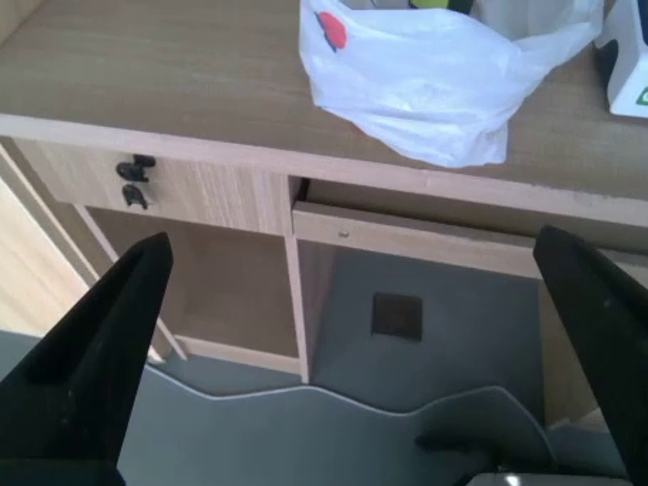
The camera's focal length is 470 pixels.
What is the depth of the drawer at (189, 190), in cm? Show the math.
Physical span ≈ 29.2 cm
Opposite edges: (34, 167), (290, 206)
Span in the image = √((290 − 34)² + (206 − 167)²) = 259 px
Distance from the camera = focal length × physical span ÷ span in the image = 470 × 29.2 ÷ 259 = 53.0 cm
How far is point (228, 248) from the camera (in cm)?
106.2
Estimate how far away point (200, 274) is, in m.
1.027
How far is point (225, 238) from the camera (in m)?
1.082
